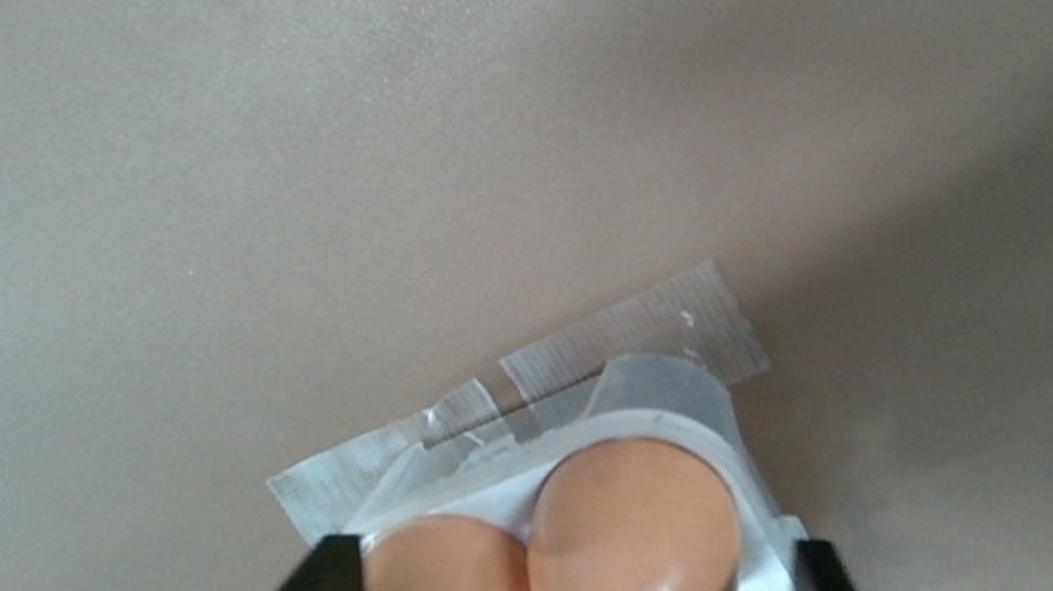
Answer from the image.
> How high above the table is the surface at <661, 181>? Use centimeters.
0.0 centimeters.
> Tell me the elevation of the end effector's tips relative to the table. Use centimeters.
3.8 centimeters.
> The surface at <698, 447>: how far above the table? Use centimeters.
3.6 centimeters.
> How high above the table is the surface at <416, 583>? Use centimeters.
5.0 centimeters.
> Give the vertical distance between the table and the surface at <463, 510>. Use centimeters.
3.7 centimeters.
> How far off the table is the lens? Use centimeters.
17.2 centimeters.
